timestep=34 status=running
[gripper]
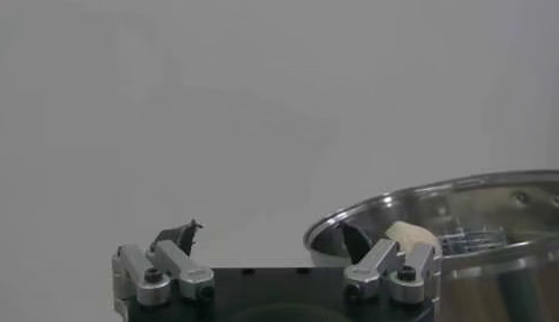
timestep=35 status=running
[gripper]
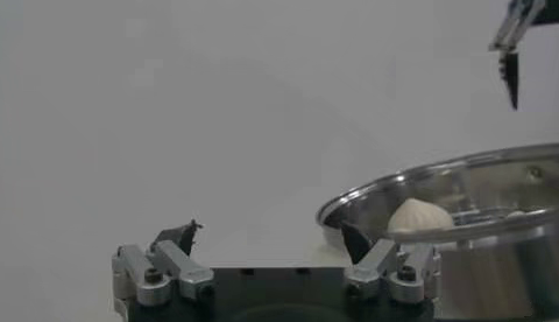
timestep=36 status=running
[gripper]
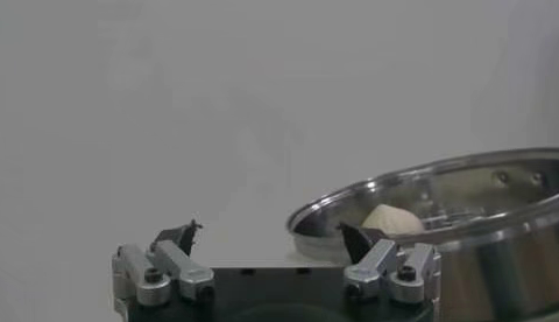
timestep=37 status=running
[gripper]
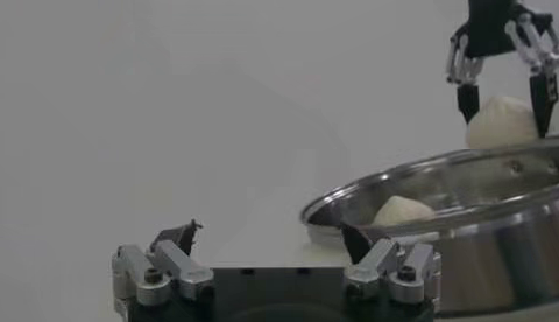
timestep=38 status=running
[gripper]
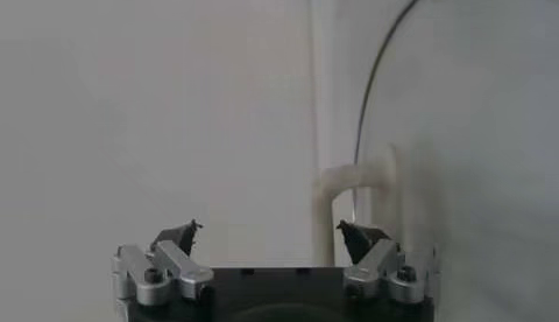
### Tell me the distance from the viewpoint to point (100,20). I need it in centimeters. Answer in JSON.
{"result_cm": 52.4}

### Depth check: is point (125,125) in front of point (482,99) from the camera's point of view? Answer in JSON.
{"result": false}

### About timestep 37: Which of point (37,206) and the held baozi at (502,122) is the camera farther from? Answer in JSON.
{"result": "point (37,206)"}

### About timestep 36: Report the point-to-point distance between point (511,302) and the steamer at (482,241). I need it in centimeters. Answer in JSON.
{"result_cm": 5.1}

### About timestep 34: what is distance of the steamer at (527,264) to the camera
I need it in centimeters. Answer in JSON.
{"result_cm": 29.5}

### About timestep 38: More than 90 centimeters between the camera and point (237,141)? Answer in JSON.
{"result": false}

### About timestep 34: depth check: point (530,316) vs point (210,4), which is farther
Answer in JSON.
{"result": "point (210,4)"}

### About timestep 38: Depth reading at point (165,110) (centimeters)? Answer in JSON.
{"result_cm": 54.1}

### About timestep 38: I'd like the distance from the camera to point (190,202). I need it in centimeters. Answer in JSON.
{"result_cm": 54.8}

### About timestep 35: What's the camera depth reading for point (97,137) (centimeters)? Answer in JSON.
{"result_cm": 62.1}

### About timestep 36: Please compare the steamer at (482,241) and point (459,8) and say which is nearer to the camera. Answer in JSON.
{"result": "steamer at (482,241)"}

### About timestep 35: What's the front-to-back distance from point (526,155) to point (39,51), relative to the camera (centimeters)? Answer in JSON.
{"result_cm": 11.8}

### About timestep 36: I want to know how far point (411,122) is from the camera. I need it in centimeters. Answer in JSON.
{"result_cm": 74.2}

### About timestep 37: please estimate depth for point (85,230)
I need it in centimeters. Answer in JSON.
{"result_cm": 62.2}

